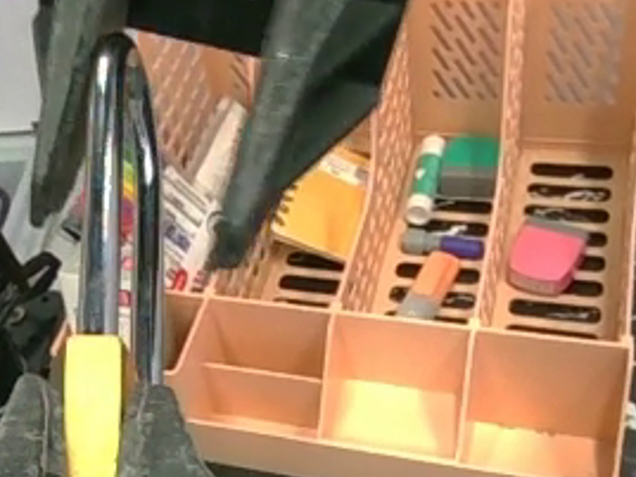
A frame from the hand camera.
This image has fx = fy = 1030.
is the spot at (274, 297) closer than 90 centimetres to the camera yep
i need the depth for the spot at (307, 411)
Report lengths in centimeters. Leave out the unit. 62.1
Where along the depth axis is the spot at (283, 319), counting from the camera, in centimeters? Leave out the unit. 62.0
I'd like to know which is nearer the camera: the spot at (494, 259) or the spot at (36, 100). spot at (494, 259)
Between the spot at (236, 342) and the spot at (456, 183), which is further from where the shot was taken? spot at (456, 183)
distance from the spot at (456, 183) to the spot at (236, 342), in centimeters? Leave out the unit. 24.0
